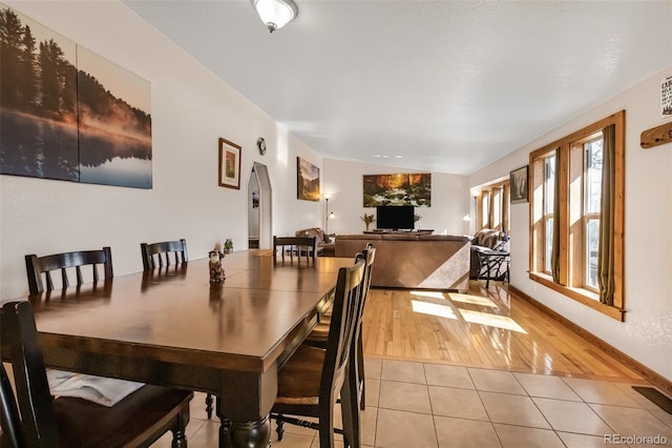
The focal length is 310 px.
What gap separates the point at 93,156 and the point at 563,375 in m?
3.54

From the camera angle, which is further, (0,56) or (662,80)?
(662,80)

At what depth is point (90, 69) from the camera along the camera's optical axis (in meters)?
1.93

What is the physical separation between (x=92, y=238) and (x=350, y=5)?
2.15 metres

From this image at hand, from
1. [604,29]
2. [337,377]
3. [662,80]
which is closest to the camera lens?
[337,377]

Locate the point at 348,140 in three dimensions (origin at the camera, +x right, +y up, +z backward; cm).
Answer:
(22, 149, -558)

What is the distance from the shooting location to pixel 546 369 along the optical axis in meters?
2.37

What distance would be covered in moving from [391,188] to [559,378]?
6.11 m

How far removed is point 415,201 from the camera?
7.99m

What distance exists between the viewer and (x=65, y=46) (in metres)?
1.79

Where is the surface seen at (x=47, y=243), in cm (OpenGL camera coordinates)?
(-157, -11, -170)

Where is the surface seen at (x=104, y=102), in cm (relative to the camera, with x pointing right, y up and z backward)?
(-150, 79, -203)

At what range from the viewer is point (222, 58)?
281 cm

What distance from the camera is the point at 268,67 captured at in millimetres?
2924

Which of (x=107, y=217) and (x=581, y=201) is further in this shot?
(x=581, y=201)

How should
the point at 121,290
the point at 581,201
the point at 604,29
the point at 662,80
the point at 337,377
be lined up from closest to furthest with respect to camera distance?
the point at 337,377
the point at 121,290
the point at 604,29
the point at 662,80
the point at 581,201

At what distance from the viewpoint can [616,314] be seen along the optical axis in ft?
8.47

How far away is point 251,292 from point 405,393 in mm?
1356

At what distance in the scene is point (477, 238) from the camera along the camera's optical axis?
641 cm

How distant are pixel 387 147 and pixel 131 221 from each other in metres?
4.55

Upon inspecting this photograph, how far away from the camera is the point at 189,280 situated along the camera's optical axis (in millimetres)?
1632

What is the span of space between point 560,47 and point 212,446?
10.3ft

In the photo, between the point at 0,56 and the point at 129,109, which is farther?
the point at 129,109
